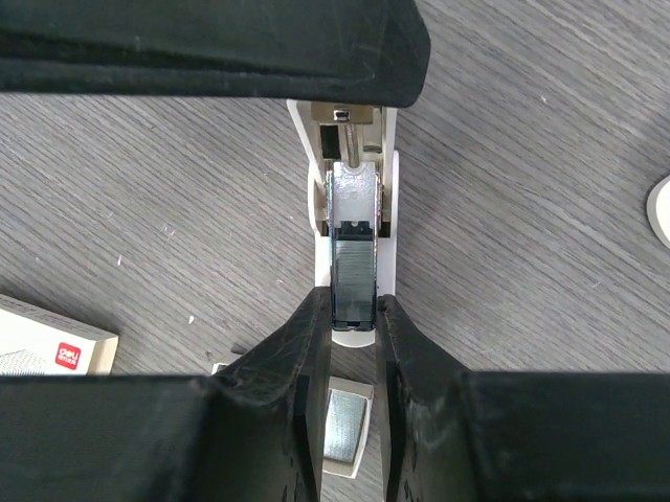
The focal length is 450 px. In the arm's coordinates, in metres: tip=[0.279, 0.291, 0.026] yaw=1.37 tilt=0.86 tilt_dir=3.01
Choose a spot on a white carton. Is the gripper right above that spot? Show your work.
White carton: at (6, 337)
Where the gripper would land: (355, 301)
Gap right in the image ≈ -0.122 m
Gap up in the image ≈ -0.014 m
Image right, in the arm's axes = (cos(yaw), sin(yaw)) = (cos(1.37), sin(1.37)) = (0.199, 0.980)
Image up, in the arm's axes = (-sin(yaw), cos(yaw)) = (-0.980, 0.199)
Move = gap right × image right + gap up × image up = -0.122 × (0.199, 0.980) + (-0.014) × (-0.980, 0.199) = (-0.011, -0.122) m
Target = tip + move = (0.279, 0.291) + (-0.011, -0.122) = (0.268, 0.169) m
Length of the move = √((-0.011)² + (-0.122)²) = 0.122 m
Lined up (within 0.02 m)? 0.122 ≥ 0.02, so no
